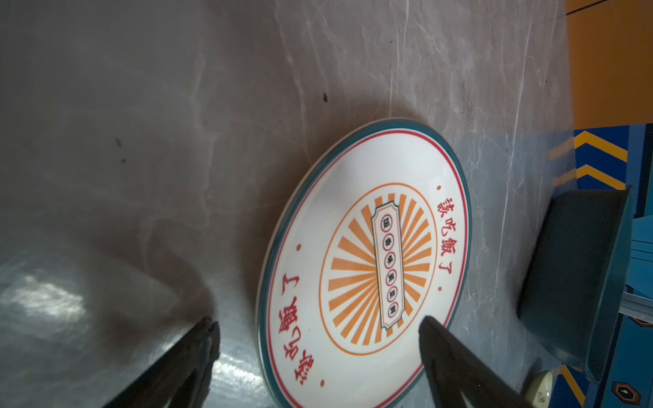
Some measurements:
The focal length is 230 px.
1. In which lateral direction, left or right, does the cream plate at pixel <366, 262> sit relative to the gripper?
Right, as far as I can tell.
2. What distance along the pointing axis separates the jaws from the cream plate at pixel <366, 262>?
0.052 meters or so.
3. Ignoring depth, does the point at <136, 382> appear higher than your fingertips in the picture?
No.
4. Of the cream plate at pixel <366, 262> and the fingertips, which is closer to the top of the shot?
The cream plate at pixel <366, 262> is closer to the top edge than the fingertips.
